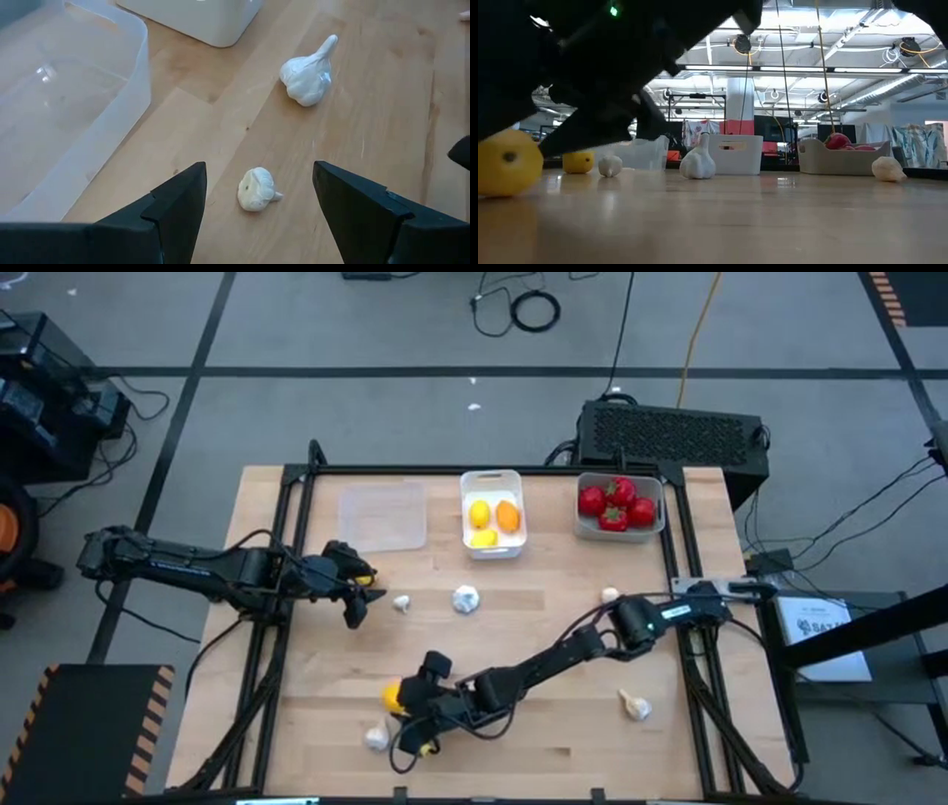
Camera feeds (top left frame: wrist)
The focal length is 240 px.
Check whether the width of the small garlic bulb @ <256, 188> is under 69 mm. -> yes
